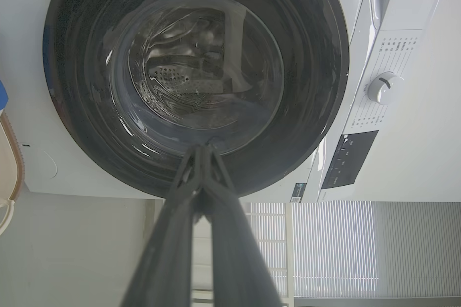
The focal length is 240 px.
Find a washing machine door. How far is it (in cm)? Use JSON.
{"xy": [320, 65], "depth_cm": 38.1}
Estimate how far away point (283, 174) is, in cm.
47.8
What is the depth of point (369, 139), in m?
0.51
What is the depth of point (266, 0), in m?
0.34
